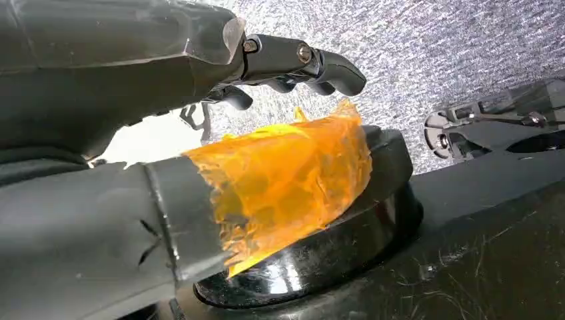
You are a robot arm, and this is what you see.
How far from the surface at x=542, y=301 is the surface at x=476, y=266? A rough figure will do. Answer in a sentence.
The distance separating the surface at x=476, y=266 and the surface at x=542, y=301 is roughly 3 cm.
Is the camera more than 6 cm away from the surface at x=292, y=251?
yes
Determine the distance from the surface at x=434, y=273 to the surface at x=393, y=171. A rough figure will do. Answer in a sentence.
The distance of the surface at x=434, y=273 from the surface at x=393, y=171 is about 4 cm.
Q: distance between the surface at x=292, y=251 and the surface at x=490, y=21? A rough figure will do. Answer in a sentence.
A straight line from the surface at x=292, y=251 to the surface at x=490, y=21 would be 52 cm long.
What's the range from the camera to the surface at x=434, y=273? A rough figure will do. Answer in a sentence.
The estimated depth of the surface at x=434, y=273 from the camera is 9 cm.
